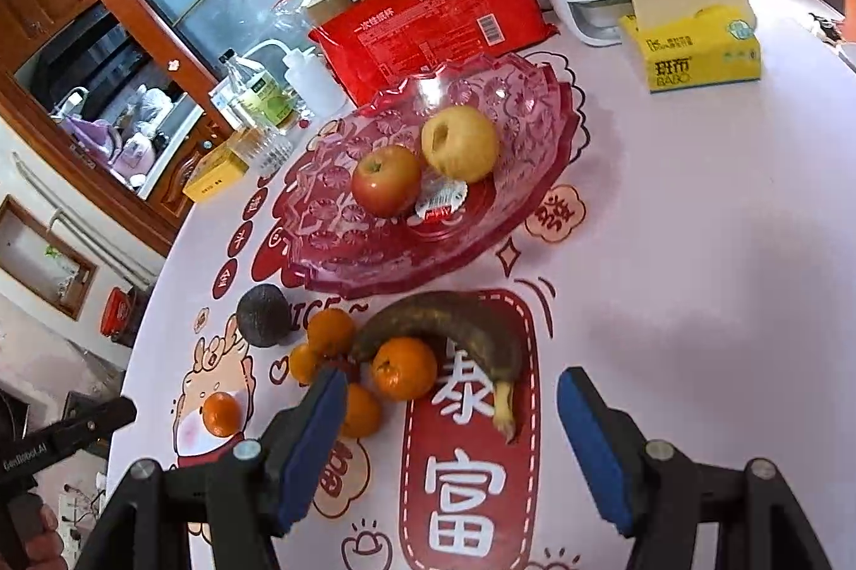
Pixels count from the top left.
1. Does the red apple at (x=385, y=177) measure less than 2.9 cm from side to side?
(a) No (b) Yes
(a)
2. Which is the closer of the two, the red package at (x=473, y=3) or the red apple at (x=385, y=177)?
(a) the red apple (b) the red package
(a)
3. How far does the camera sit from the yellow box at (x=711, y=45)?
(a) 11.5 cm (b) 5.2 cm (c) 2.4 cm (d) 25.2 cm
(d)
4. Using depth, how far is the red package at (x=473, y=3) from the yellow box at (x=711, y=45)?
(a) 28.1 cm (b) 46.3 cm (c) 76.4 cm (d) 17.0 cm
(a)
